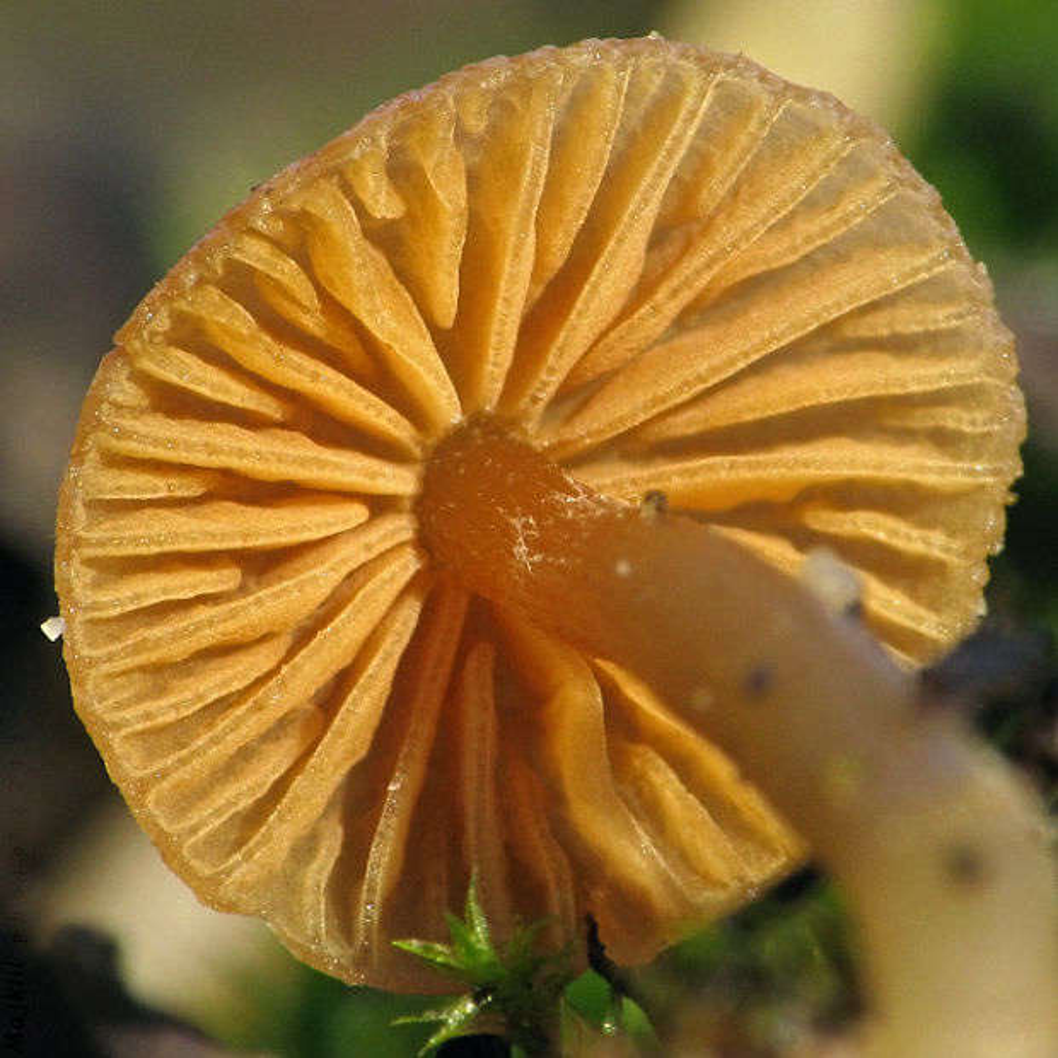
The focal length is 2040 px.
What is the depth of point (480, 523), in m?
0.024
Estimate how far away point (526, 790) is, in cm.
2.6
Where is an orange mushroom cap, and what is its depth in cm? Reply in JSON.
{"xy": [575, 345], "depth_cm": 2.4}
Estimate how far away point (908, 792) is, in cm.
2.0
